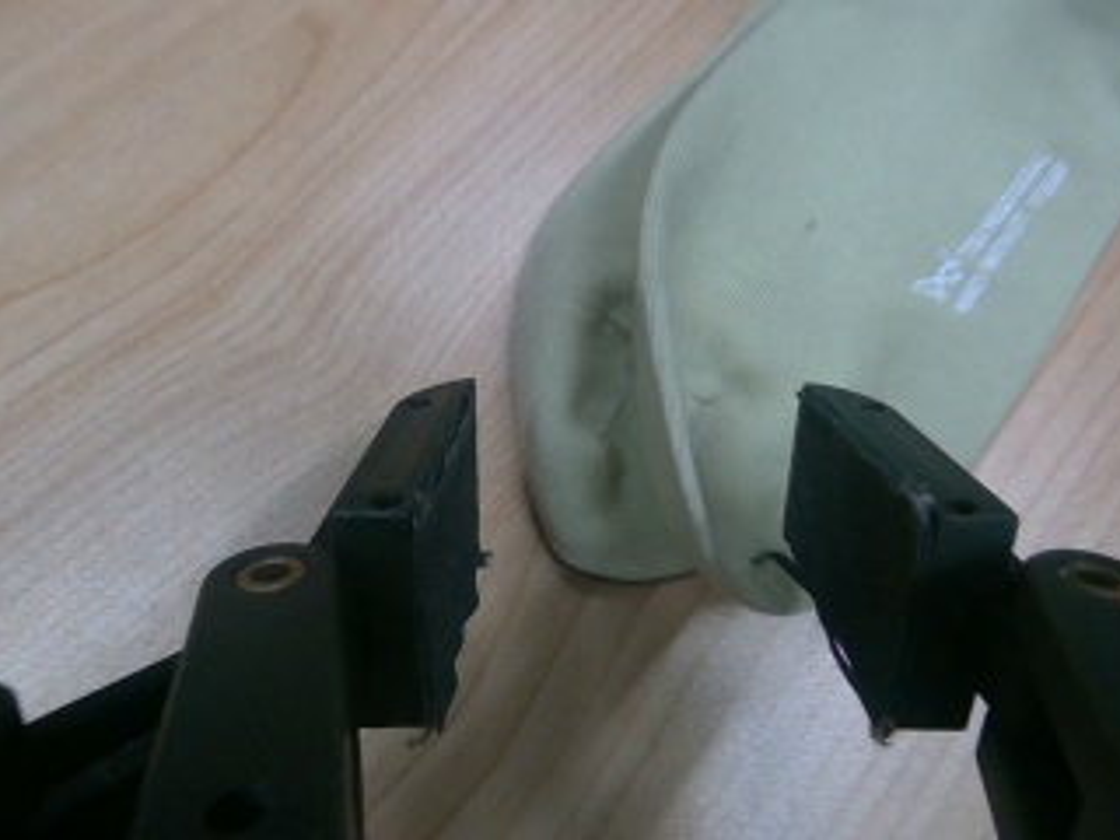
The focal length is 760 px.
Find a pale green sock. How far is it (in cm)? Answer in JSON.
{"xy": [838, 225], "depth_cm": 12.7}
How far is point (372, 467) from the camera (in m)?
0.079
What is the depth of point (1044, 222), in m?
0.145
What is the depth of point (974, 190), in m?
0.144
